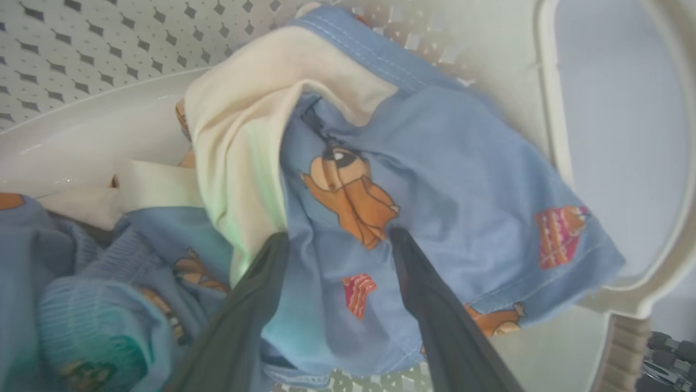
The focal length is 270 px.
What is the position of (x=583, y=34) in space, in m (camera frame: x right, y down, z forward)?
(0.251, -0.188, 0.271)

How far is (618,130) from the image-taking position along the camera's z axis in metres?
0.31

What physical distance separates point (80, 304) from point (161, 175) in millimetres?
59

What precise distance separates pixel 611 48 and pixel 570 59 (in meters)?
0.08

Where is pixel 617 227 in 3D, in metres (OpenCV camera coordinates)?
(0.335, 0.022, 0.321)

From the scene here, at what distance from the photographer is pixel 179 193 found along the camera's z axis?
0.390ft

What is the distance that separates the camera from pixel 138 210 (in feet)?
0.38

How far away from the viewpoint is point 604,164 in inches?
11.99

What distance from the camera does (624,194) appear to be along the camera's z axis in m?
0.32

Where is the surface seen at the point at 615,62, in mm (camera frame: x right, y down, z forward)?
(312, -172, 296)

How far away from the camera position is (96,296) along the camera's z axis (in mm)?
85

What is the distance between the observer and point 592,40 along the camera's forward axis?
27.7cm

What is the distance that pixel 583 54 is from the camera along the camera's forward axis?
0.27 meters

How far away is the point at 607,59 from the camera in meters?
0.29
